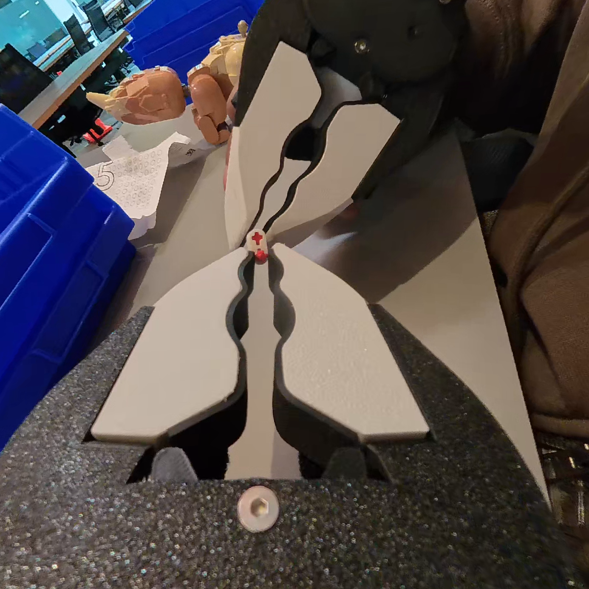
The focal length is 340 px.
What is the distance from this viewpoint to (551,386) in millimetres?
148

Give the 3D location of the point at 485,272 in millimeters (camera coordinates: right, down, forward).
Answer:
(94, -12, 181)

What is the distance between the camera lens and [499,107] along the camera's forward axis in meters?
0.231

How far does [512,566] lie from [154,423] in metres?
0.058

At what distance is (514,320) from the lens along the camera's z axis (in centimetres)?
16.6

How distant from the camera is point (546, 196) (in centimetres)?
16.3

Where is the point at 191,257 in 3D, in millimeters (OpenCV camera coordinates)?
(-90, -32, 285)

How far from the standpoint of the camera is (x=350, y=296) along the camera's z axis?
101mm

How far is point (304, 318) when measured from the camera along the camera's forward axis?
9.2cm

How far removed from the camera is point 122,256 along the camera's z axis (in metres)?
0.302

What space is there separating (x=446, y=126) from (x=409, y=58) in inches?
4.69

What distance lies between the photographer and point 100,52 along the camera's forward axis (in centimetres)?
215.0

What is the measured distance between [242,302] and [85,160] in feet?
2.170

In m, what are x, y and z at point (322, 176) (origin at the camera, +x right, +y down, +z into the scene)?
(0.012, -0.054, 0.153)

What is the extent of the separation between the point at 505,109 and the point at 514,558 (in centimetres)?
26.2

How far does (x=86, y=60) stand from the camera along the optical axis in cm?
230.2

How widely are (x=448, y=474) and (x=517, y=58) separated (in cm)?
24.6

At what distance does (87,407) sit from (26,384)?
20.2 cm
